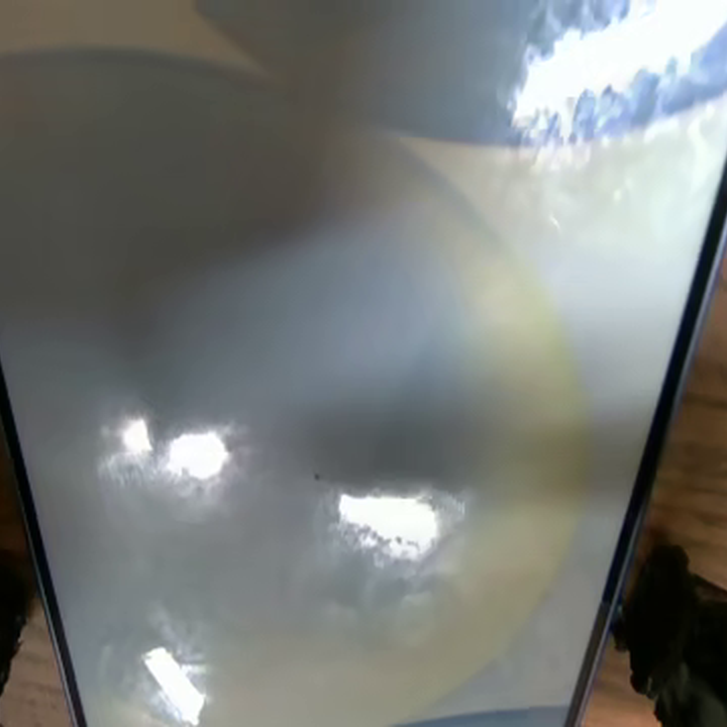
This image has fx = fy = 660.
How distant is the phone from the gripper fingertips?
0.058 meters
